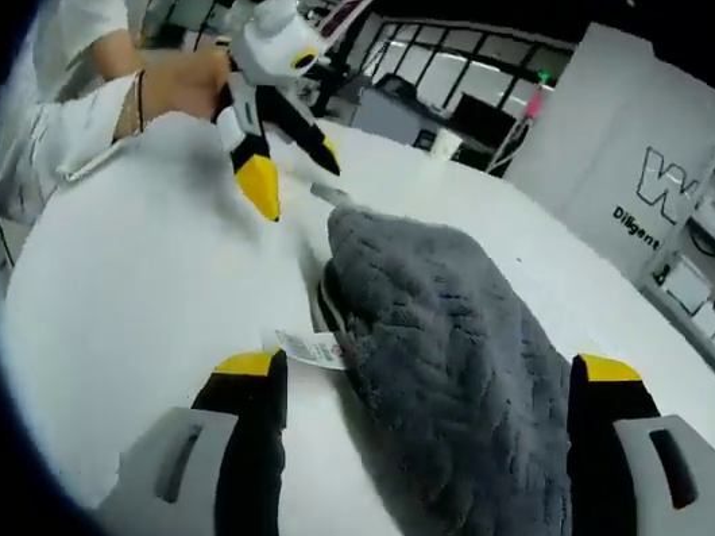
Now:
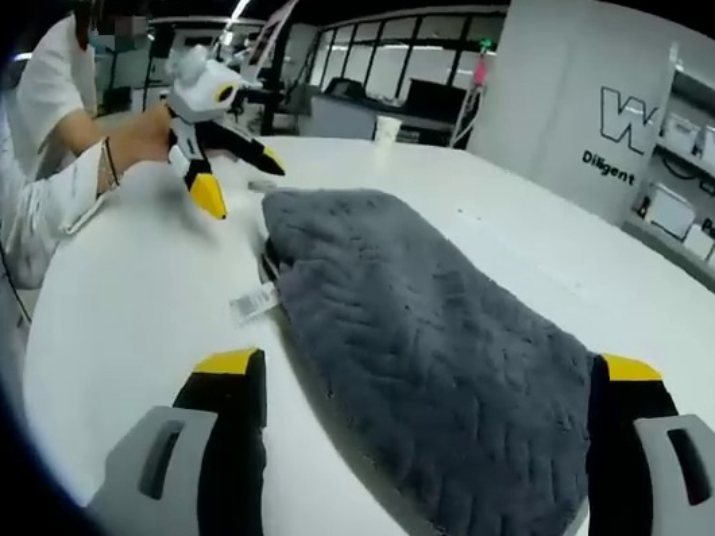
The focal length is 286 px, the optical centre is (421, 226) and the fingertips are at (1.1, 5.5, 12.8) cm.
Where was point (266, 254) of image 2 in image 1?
[324, 287]
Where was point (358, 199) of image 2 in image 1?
[441, 238]
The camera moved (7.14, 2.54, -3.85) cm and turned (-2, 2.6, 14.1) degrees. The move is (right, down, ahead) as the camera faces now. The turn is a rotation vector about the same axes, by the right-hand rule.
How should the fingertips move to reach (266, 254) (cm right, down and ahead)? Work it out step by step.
Match in image 1: (324, 287)
Lens distortion: too large to triangulate
Depth ≈ 22.5 cm
Right of the camera ≈ -13.7 cm
Down from the camera ≈ 2.5 cm
Offset = (right, down, depth) - fingertips = (-13.7, 2.5, 22.5) - (1.1, 5.5, 12.8) = (-14.8, -3.0, 9.7) cm
Between the fingers? no
